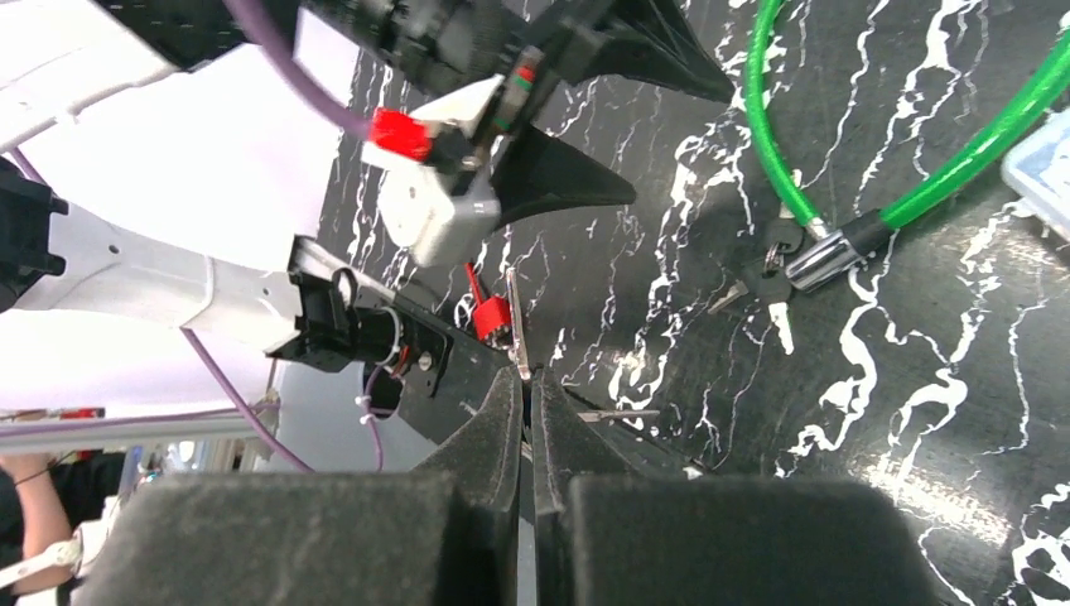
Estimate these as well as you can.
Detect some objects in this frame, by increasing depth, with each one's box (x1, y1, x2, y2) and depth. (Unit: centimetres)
- green cable lock: [743, 0, 1070, 230], 26.8 cm
- key: [744, 263, 794, 355], 34.0 cm
- key: [762, 217, 805, 255], 34.1 cm

